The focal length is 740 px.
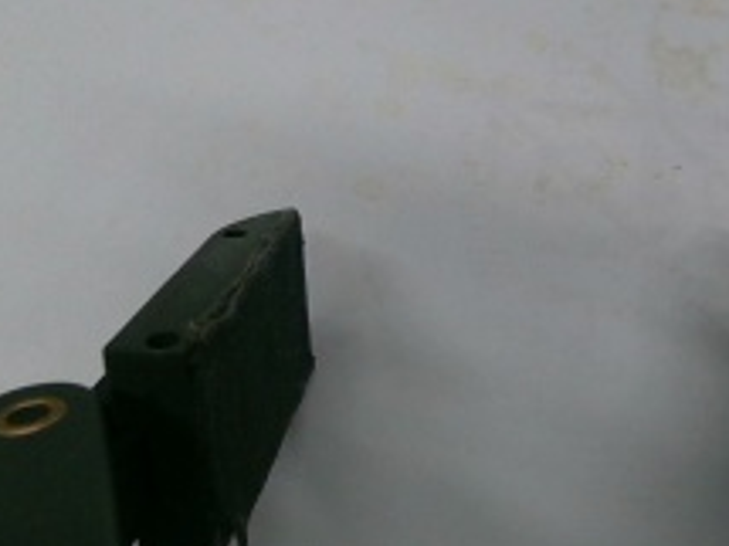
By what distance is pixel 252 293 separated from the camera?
79 mm

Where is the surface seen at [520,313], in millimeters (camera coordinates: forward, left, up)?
(111, -24, -6)

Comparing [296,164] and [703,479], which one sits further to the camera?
[296,164]

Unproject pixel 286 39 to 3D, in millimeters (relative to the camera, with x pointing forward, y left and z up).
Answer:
(139, 14, 44)

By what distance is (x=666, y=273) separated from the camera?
0.11 metres

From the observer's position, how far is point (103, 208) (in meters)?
0.13

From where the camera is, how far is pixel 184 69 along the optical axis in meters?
0.14

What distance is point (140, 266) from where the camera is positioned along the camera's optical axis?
0.398 feet

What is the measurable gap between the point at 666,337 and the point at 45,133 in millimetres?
109

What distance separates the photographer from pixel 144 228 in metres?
0.12

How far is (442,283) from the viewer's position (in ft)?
0.38

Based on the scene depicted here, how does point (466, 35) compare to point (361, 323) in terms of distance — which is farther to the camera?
point (466, 35)

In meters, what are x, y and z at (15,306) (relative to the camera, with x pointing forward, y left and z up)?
(0.120, 0.052, -0.005)

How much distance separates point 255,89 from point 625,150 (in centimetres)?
6.6

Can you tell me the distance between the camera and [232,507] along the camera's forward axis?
0.242 ft

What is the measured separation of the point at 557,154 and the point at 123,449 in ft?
0.27

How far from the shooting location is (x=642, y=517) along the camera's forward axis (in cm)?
9.8

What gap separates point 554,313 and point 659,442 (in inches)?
0.95

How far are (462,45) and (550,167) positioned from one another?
3.1cm

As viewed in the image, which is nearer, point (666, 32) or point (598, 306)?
point (598, 306)

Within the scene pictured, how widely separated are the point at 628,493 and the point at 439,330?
0.04 m
